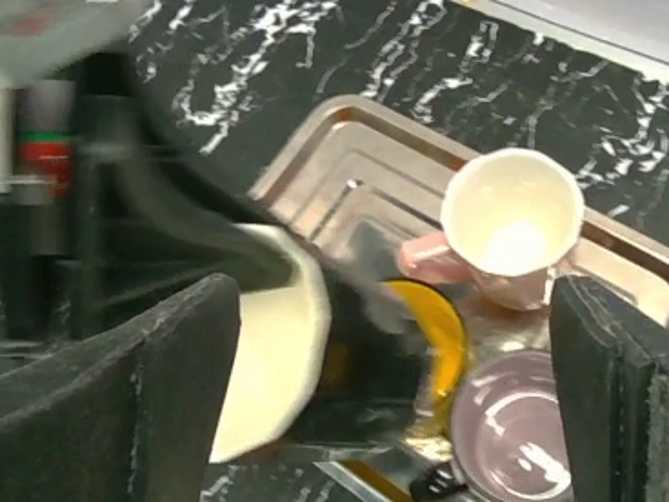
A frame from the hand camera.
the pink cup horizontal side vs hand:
Right.
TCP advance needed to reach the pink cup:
0.205 m.
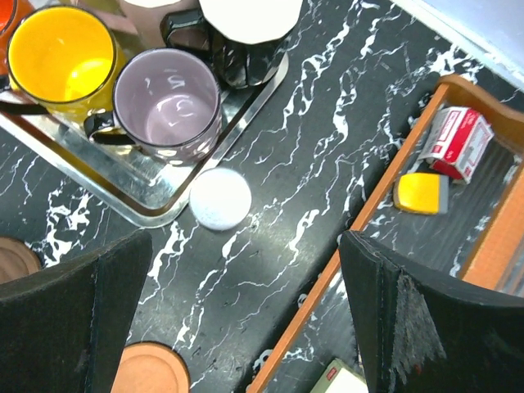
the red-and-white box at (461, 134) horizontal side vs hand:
Right.
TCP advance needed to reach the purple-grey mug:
0.213 m.
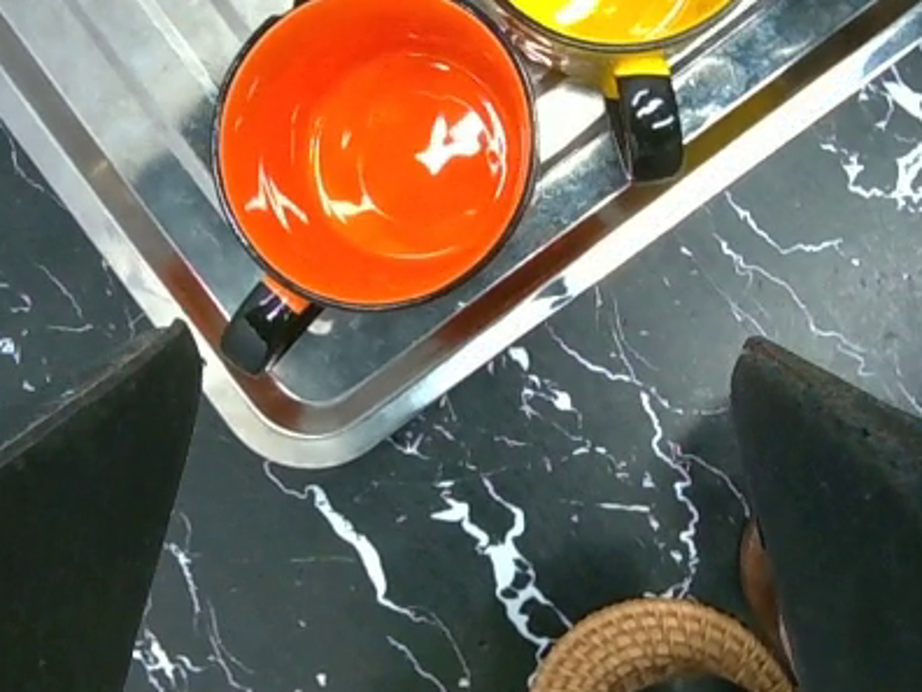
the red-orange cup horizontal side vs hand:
Left.
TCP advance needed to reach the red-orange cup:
0.139 m.
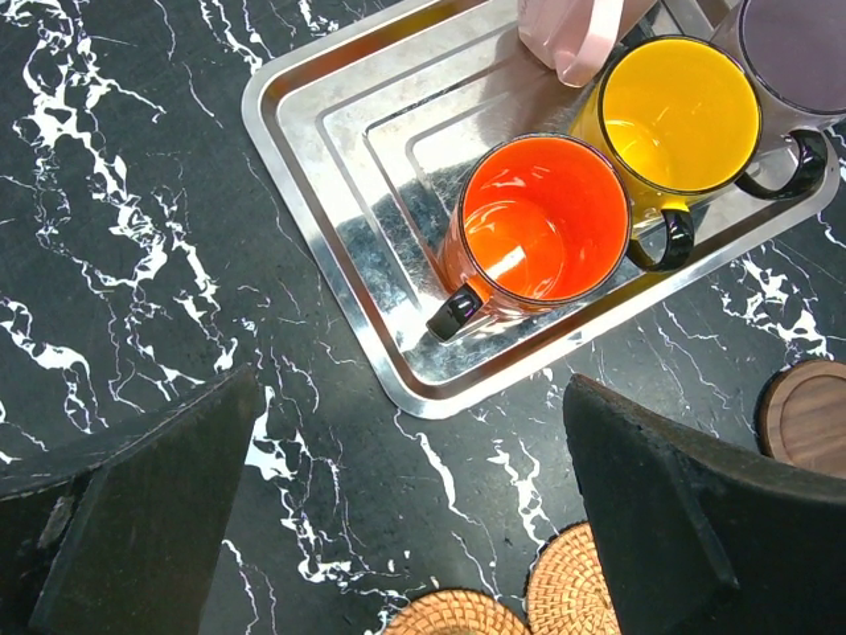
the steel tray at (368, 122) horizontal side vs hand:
Left.
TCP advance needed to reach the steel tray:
0.244 m.
